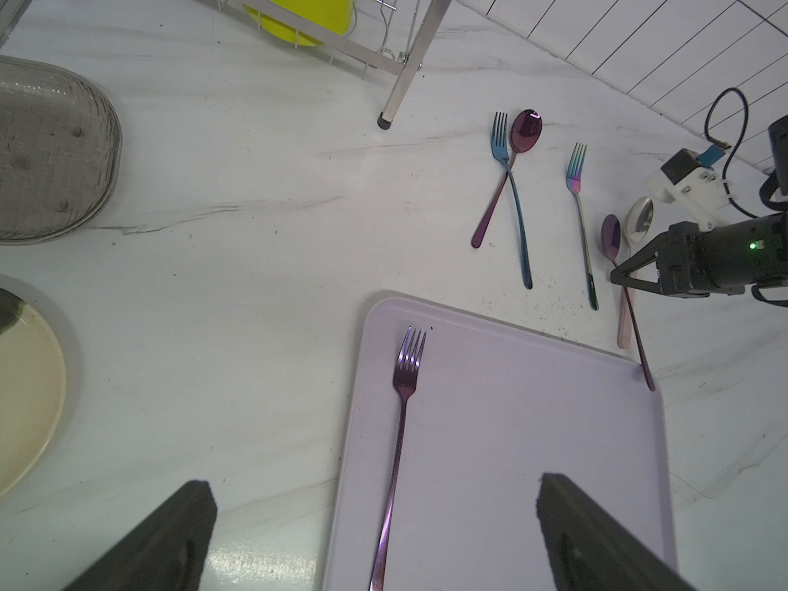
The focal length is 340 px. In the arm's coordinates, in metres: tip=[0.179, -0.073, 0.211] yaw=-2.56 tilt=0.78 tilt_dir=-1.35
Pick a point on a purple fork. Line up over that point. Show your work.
Purple fork: at (401, 431)
Spot straight below the gripper: (275, 425)
Error right in the image ≈ 0.110 m
Error up in the image ≈ -0.008 m
Image right, in the arm's axes = (cos(yaw), sin(yaw)) = (cos(-2.56), sin(-2.56)) = (-0.836, -0.549)
Image up, in the arm's axes = (-sin(yaw), cos(yaw)) = (0.549, -0.836)
Move = error right × image right + error up × image up = 0.110 × (-0.836, -0.549) + (-0.008) × (0.549, -0.836) = (-0.096, -0.054) m
New position = tip + move = (0.179, -0.073) + (-0.096, -0.054) = (0.083, -0.127) m
Distance to move = √((-0.096)² + (-0.054)²) = 0.110 m
Lined up before moving (within 0.02 m)? 0.110 ≥ 0.02, so no
